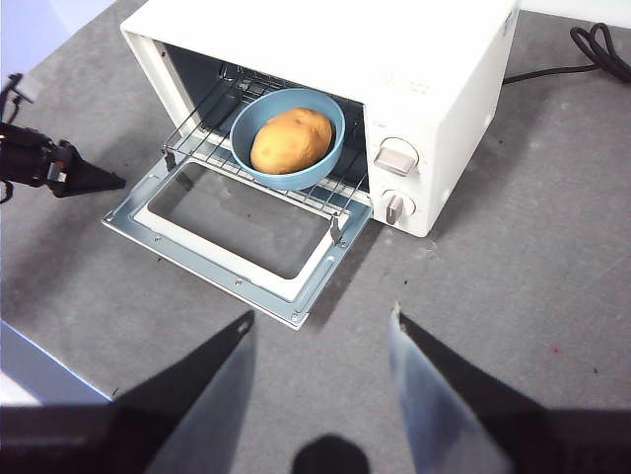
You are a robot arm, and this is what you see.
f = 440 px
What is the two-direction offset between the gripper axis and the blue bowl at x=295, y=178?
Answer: To line the gripper up with the blue bowl at x=295, y=178 in its own frame, it should move 1.0 inches to the left and 1.3 inches down.
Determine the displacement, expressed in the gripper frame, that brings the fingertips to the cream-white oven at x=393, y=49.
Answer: Roughly 2.4 inches to the right, 3.2 inches up and 11.9 inches forward.
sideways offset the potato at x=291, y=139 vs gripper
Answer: It comes to 1.2 inches to the left.
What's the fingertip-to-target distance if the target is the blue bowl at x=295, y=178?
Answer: Something like 12.3 inches.
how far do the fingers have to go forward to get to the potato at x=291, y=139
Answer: Roughly 13.0 inches.
